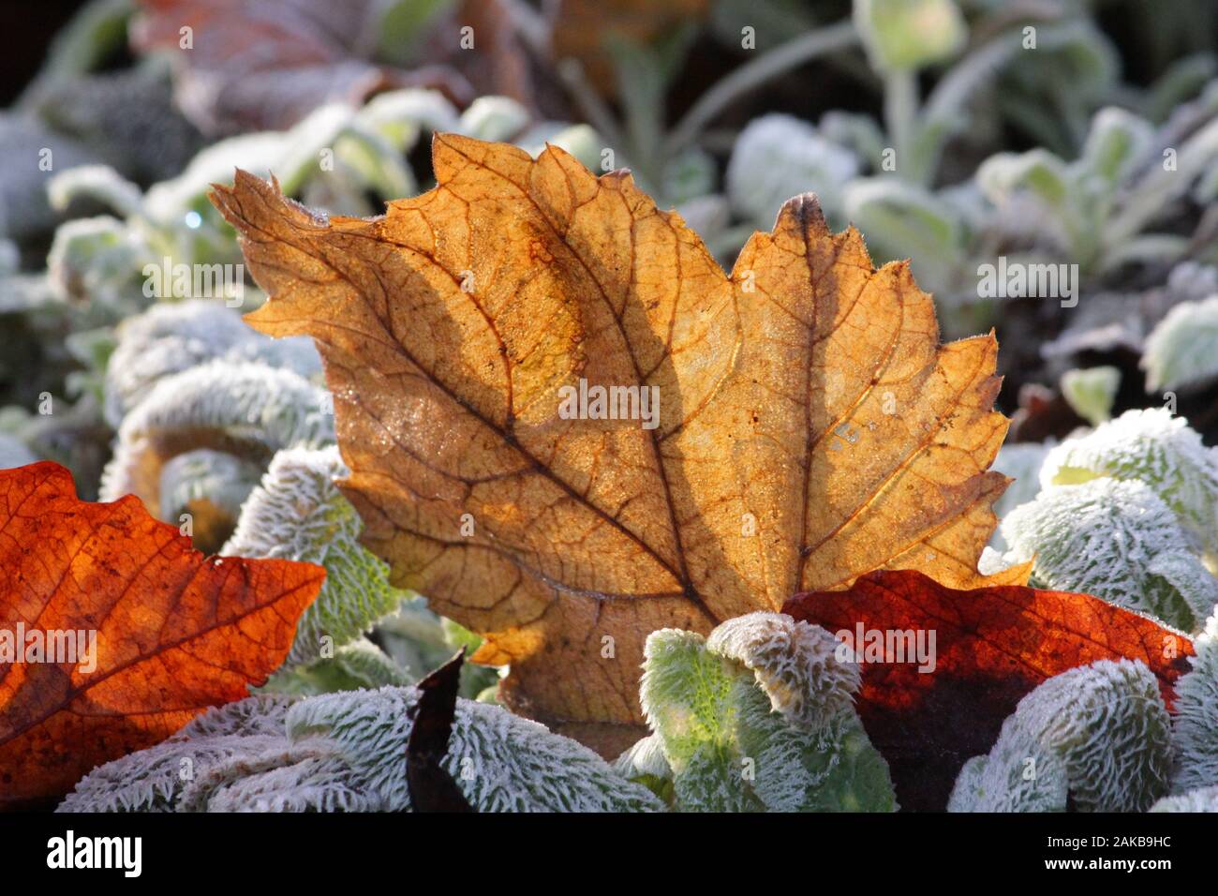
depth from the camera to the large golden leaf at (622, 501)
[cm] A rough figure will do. About 24 cm.
